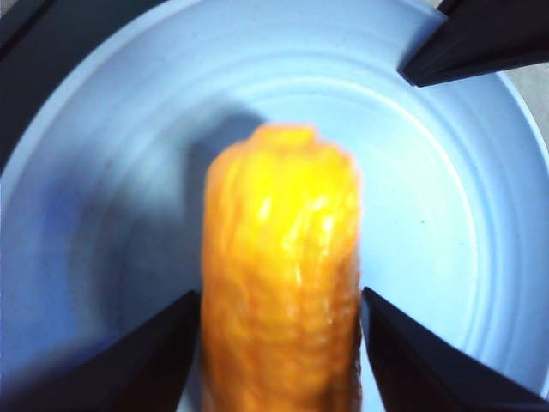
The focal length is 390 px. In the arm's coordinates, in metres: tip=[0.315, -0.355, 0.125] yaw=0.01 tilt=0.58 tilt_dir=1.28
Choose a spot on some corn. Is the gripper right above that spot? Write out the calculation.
Corn: pixel (279, 284)
Going straight down, the gripper lands at: (284, 300)
Error right in the image ≈ -0.005 m
Error up in the image ≈ 0.005 m
Image right, in the arm's axes = (cos(yaw), sin(yaw)) = (cos(0.01), sin(0.01)) = (1.000, 0.010)
Image up, in the arm's axes = (-sin(yaw), cos(yaw)) = (-0.010, 1.000)
Move = error right * image right + error up * image up = -0.005 * (1.000, 0.010) + 0.005 * (-0.010, 1.000) = (-0.005, 0.005) m
New position = tip + move = (0.315, -0.355) + (-0.005, 0.005) = (0.310, -0.350) m
Distance to move = sqrt((-0.005)^2 + 0.005^2) = 0.007 m
Lined up (within 0.02 m)? 0.007 < 0.02, so yes
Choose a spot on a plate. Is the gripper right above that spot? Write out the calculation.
Plate: pixel (446, 215)
Going straight down, the gripper lands at: (284, 300)
Error right in the image ≈ 0.081 m
Error up in the image ≈ 0.035 m
Image right, in the arm's axes = (cos(yaw), sin(yaw)) = (cos(0.01), sin(0.01)) = (1.000, 0.010)
Image up, in the arm's axes = (-sin(yaw), cos(yaw)) = (-0.010, 1.000)
Move = error right * image right + error up * image up = 0.081 * (1.000, 0.010) + 0.035 * (-0.010, 1.000) = (0.081, 0.036) m
New position = tip + move = (0.315, -0.355) + (0.081, 0.036) = (0.396, -0.319) m
Distance to move = sqrt(0.081^2 + 0.036^2) = 0.089 m
Lined up (within 0.02 m)? 0.089 >= 0.02, so no
